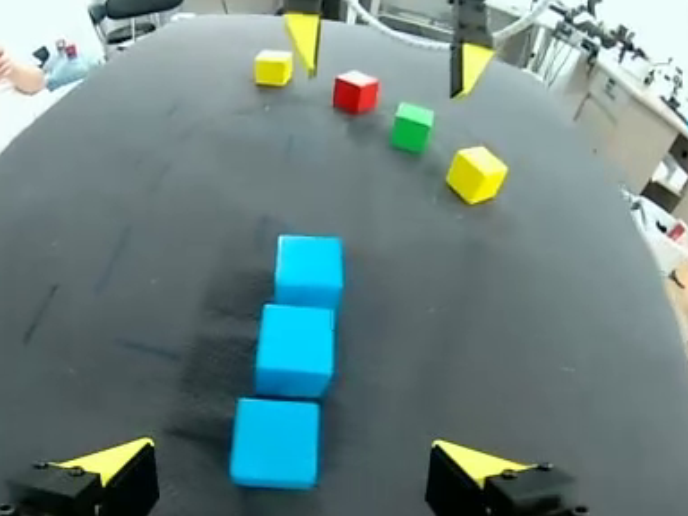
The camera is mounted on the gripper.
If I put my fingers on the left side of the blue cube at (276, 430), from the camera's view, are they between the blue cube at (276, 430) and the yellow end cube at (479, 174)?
no
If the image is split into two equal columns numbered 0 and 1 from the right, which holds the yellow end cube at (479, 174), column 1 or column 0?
column 0
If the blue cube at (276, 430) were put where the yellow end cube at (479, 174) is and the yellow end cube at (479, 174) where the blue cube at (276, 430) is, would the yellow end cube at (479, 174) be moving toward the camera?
yes
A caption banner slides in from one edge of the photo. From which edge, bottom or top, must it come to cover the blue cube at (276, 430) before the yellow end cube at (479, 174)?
bottom
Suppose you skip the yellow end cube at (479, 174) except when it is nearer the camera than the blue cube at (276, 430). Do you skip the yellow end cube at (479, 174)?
yes
